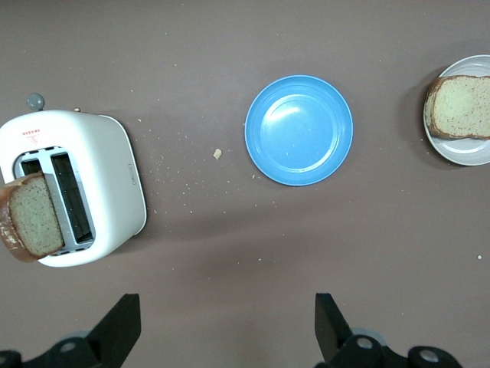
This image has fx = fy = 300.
Input: Order the toaster and the blue plate by distance to the camera: which is closest?
Output: the toaster
Input: How broad is the blue plate? Round it.
Output: approx. 20 cm
Input: How far does the camera sit from the toast slice @ (29,226)? Round it.
Output: approx. 37 cm
